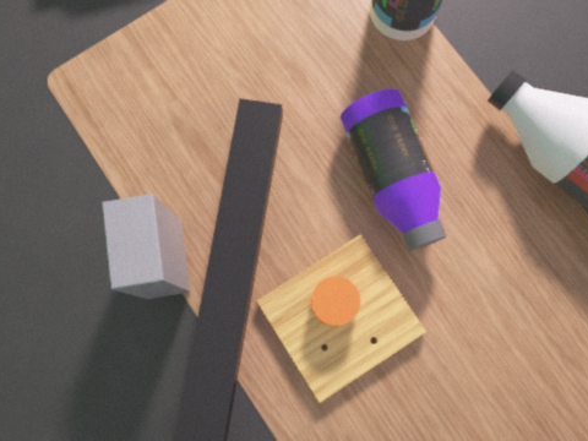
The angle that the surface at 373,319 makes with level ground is 0°.
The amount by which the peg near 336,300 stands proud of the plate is 2 cm.
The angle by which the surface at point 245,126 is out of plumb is 90°.
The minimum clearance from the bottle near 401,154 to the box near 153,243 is 15 cm.
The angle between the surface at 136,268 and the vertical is 90°.
